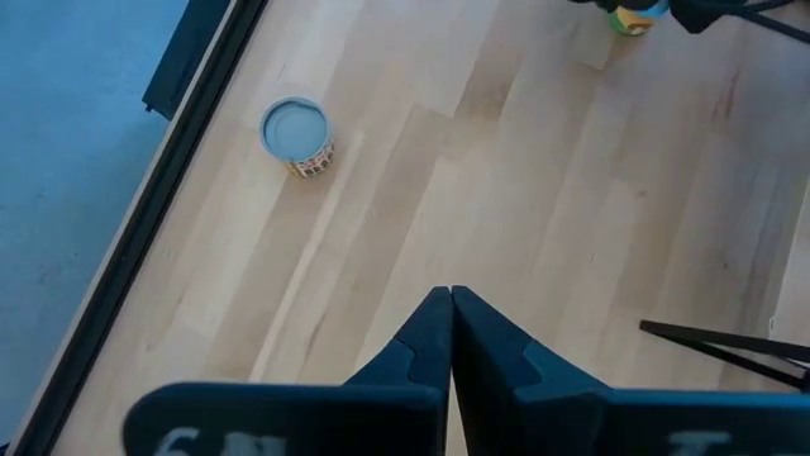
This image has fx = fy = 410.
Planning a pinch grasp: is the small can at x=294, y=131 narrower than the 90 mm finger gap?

yes

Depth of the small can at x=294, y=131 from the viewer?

0.390 m

